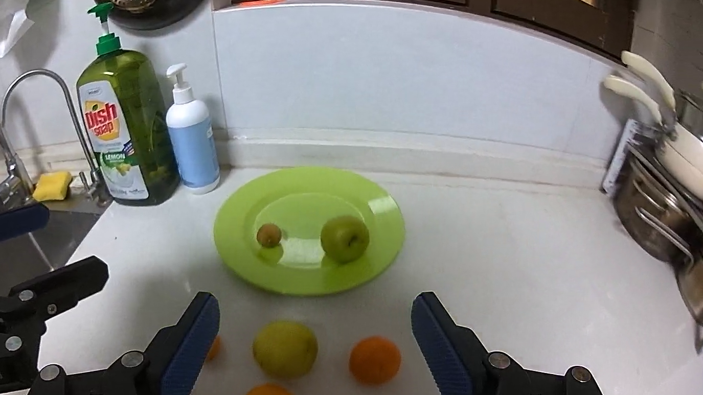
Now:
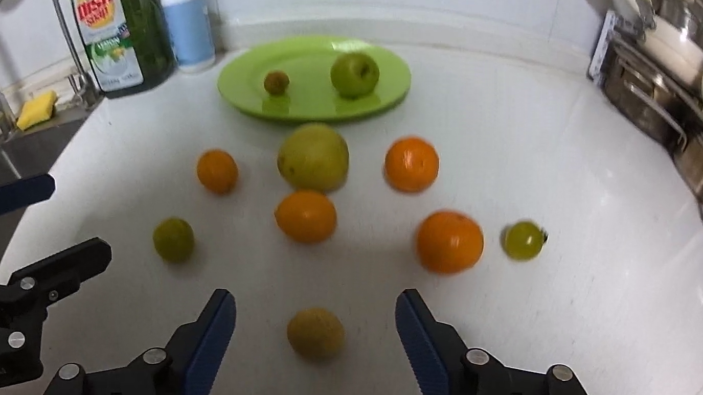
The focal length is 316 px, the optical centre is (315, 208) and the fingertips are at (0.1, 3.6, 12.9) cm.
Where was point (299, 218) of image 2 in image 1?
out of view
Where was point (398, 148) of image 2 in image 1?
[363, 349]
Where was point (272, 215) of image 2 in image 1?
out of view
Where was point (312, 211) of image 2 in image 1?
out of view
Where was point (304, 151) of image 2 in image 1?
[273, 351]
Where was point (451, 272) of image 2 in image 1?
out of view
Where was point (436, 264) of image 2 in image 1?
out of view
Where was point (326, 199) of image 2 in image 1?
[289, 393]
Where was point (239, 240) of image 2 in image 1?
out of view
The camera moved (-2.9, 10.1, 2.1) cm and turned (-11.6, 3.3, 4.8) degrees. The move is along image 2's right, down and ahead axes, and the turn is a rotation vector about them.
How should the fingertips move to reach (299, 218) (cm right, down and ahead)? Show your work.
In image 1: out of view, so can't triangulate
Estimated depth ≈ 19.3 cm
Right of the camera = (x − centre x) × depth / focal length = (299 − 315) × 19.3 / 316 = -1.0 cm
Down from the camera = (y − centre y) × depth / focal length = (218 − 208) × 19.3 / 316 = 0.6 cm
Offset = (right, down, depth) − fingertips = (-1.0, 0.6, 19.3) − (0.1, 3.6, 12.9) = (-1.1, -3.0, 6.4) cm
Is that point where the fingertips would close? no
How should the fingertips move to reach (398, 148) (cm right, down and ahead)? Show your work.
In image 1: (363, 349)
Lens distortion: too large to triangulate
Estimated depth ≈ 21.8 cm
Right of the camera ≈ 5.9 cm
Down from the camera ≈ -4.3 cm
Offset = (right, down, depth) − fingertips = (5.9, -4.3, 21.8) − (0.1, 3.6, 12.9) = (5.8, -7.9, 8.9) cm
Is that point where the fingertips would close? no
